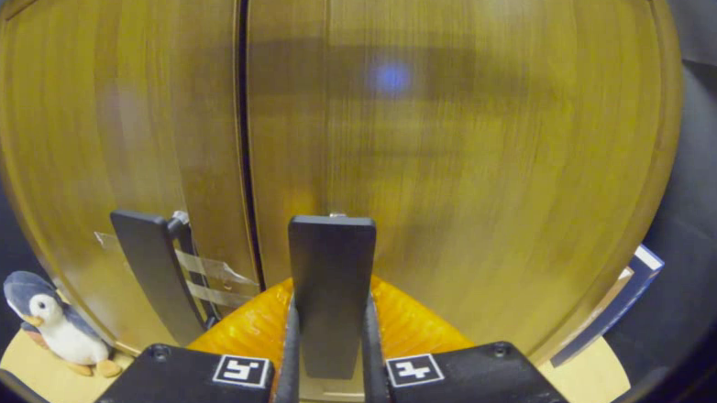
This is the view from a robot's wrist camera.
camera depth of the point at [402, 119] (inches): 4
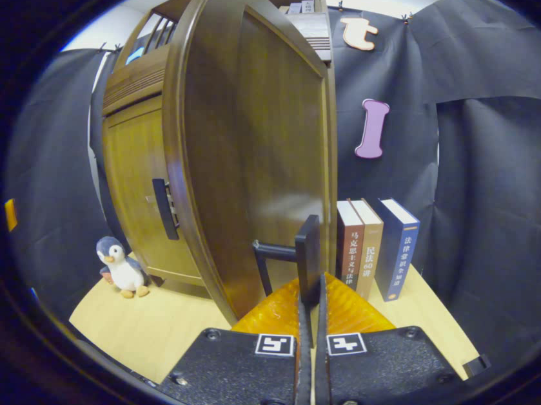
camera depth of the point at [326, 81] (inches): 11
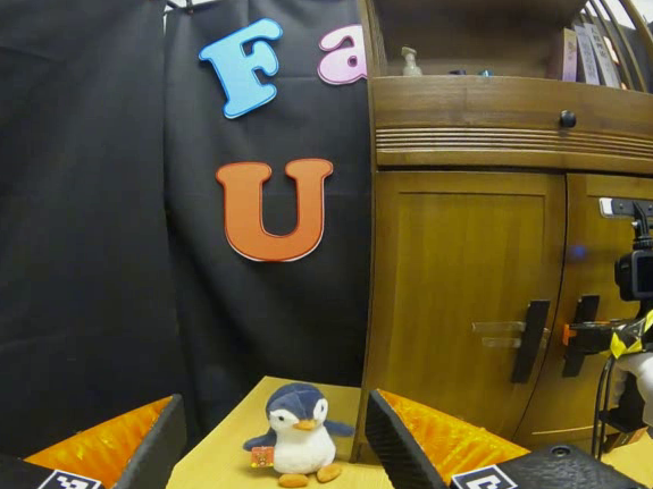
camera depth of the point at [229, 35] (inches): 35
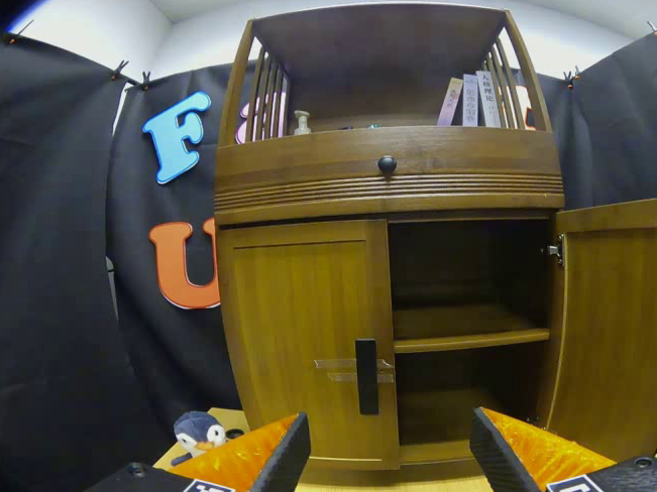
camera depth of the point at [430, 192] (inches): 16
